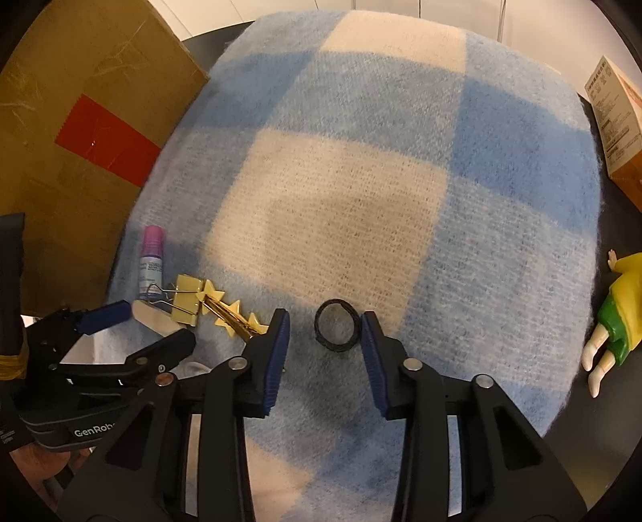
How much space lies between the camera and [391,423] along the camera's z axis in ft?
0.357

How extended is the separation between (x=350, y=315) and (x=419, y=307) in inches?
1.40

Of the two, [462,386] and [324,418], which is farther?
[324,418]

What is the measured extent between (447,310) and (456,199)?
6.1 centimetres

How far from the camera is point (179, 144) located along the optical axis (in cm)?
18.4

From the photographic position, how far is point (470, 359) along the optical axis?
10.5 centimetres

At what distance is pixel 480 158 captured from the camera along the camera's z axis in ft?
0.397

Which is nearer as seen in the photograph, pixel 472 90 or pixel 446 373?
pixel 446 373

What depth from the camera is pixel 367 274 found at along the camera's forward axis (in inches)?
5.00

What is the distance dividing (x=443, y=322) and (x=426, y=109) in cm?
13.4

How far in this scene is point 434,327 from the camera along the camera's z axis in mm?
114

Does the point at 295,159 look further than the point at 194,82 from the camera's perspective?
No

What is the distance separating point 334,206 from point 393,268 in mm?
48

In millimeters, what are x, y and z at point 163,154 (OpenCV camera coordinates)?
(-153, -96, 188)

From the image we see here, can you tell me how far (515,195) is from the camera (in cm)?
11.2

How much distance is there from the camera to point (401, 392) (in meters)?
0.064

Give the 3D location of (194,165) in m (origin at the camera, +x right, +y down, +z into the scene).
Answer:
(-0.103, -0.072, 0.172)
